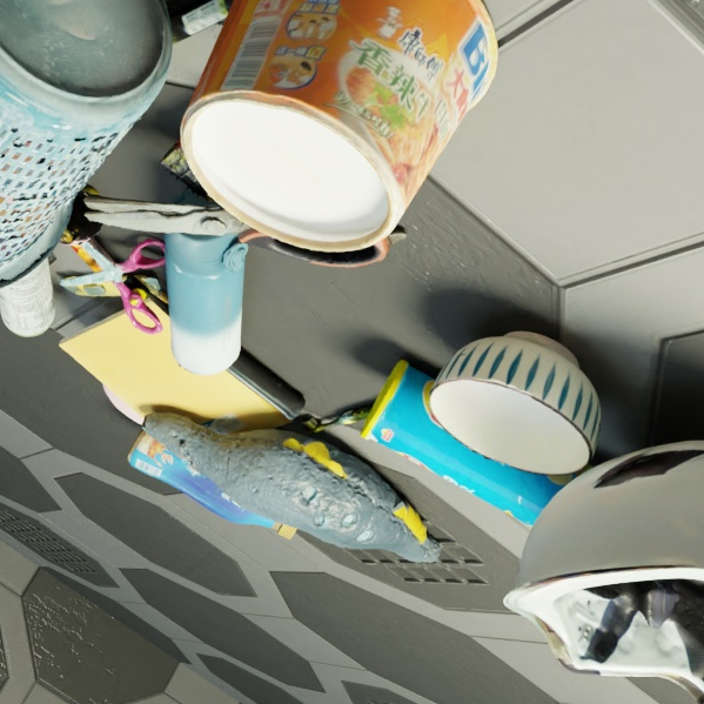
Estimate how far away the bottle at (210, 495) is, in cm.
129.7
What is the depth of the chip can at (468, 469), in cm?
85.9
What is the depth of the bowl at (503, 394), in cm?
75.9
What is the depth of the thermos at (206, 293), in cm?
88.1
